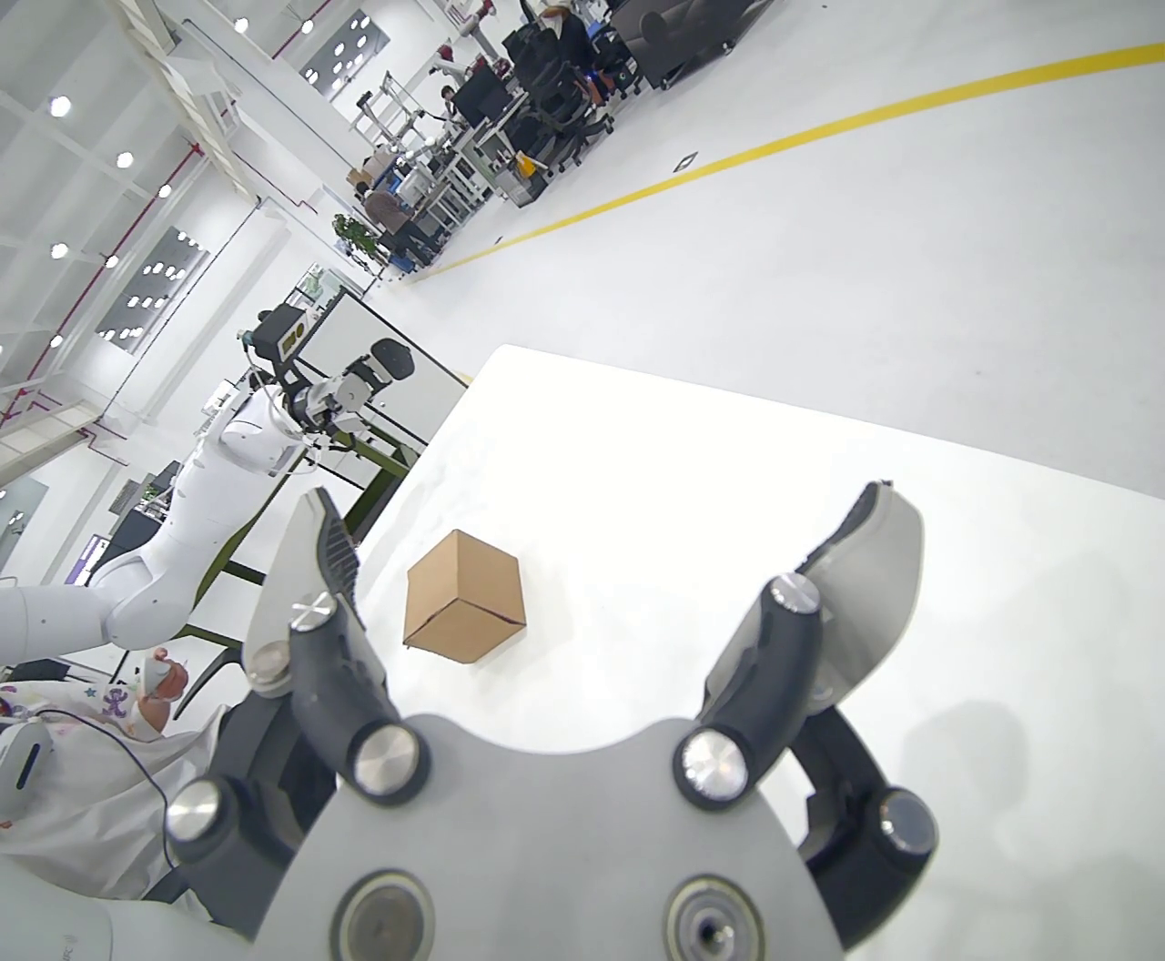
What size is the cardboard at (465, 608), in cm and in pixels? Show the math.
Real size ≈ 12.2 cm
Edges: (462, 663), (470, 537)
Apparent size = √((470 - 462)² + (663 - 537)²) = 126 px
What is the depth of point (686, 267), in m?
1.734
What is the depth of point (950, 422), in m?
0.805
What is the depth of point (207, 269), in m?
4.937
